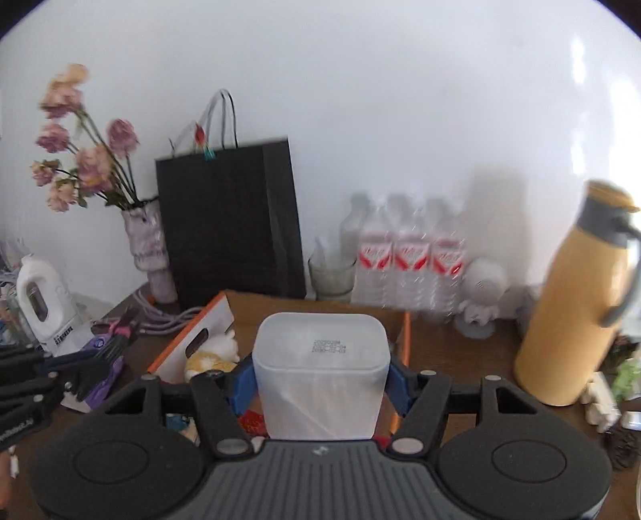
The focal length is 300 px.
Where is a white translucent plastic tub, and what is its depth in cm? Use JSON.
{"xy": [323, 360], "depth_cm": 11.1}
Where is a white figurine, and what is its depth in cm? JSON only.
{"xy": [481, 296], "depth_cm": 43.5}
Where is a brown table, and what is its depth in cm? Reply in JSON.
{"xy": [461, 360], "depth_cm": 42.3}
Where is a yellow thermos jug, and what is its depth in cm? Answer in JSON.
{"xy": [577, 304], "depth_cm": 25.8}
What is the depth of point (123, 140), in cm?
36.8
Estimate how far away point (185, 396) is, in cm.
8.3
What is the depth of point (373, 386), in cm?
11.2
